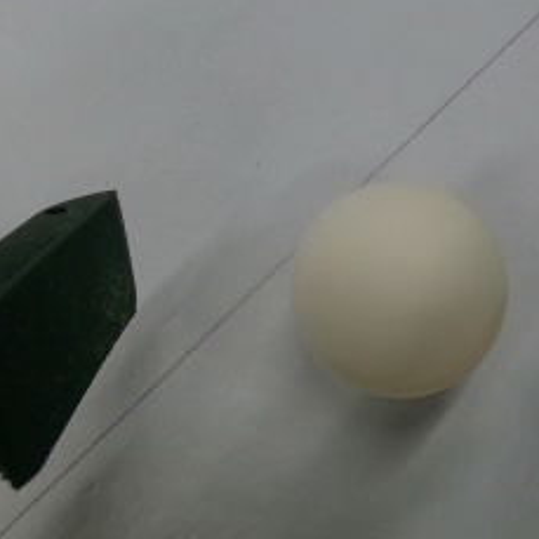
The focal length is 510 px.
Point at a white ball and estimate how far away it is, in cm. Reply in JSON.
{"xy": [401, 290], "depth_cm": 8.1}
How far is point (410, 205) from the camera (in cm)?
8.4
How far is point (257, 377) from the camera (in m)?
0.106
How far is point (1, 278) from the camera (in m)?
0.063
